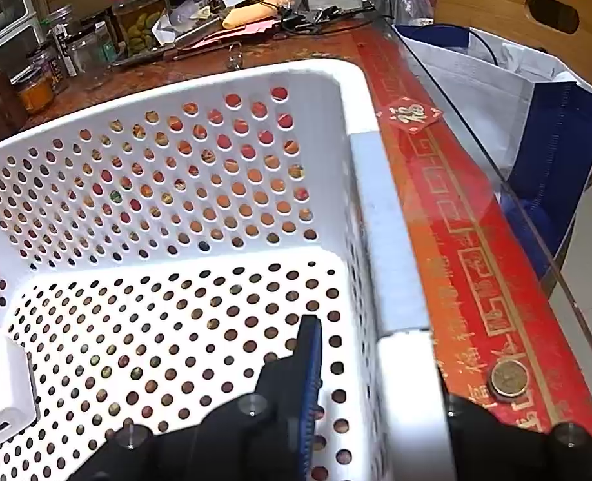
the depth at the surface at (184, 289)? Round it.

Roughly 24 cm.

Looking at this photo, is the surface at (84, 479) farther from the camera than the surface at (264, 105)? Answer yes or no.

No.

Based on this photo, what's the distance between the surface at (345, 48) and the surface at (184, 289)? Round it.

Roughly 41 cm.

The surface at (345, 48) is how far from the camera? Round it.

Roughly 49 cm.

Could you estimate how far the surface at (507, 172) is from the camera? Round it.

Roughly 47 cm.

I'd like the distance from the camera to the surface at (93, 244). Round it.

Roughly 25 cm.

